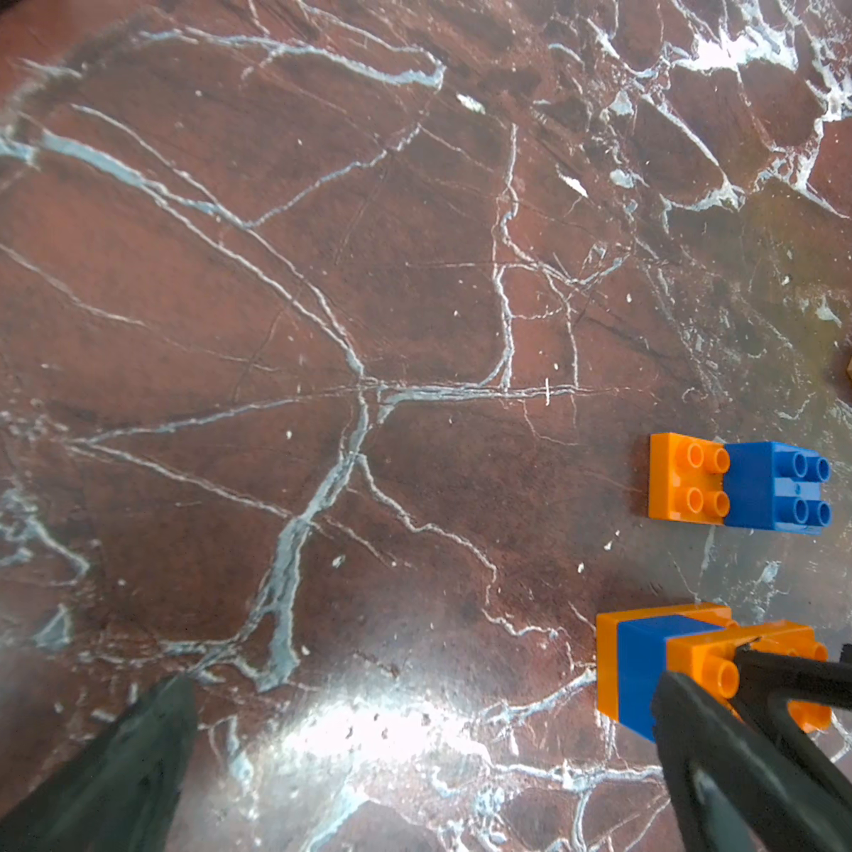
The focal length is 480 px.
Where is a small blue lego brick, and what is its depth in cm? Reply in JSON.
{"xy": [771, 483], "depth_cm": 18.0}
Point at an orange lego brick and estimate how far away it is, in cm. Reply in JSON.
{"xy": [690, 463], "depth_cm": 18.2}
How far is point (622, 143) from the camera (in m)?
0.201
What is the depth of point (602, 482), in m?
0.180
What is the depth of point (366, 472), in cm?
14.1
